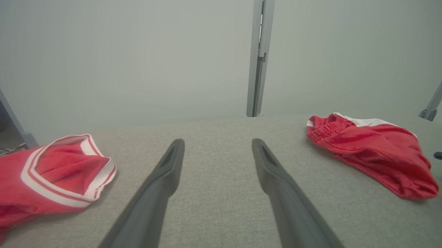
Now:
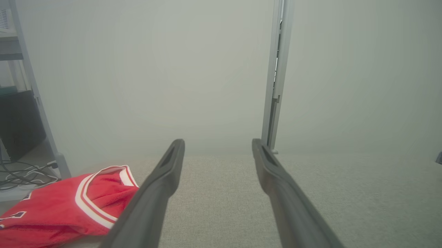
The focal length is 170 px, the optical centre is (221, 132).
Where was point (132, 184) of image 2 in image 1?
[95, 153]
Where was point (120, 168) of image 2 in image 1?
[81, 137]
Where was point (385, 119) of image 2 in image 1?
[372, 78]
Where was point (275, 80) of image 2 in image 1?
[260, 37]
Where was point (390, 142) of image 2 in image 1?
[375, 102]
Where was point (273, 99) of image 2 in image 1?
[259, 57]
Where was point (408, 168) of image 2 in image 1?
[396, 123]
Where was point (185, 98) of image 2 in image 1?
[160, 60]
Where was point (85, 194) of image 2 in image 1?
[33, 168]
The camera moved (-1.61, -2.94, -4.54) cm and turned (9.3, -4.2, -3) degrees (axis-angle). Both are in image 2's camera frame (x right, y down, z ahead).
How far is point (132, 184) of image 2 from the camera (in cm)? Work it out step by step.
In image 1: (95, 153)
Lens distortion: small
Without the rotation = (95, 153) rotated by (-9.3, 4.2, 3) degrees = (108, 174)
Disparity in x = 108 - 132 = -24 px
Pixels from centre = 108 - 221 = -113 px
Depth = (focal length * move right - pixels from centre * move ahead) / disparity = (170 * (-1.61) - (-113) * (-4.54)) / (-24) = (-273.7 - 513.02) / (-24) = -786.72 / (-24) = 32.8 cm
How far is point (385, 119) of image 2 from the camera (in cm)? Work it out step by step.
In image 1: (372, 78)
Lens distortion: too large to triangulate
Estimated depth ≈ 77.2 cm
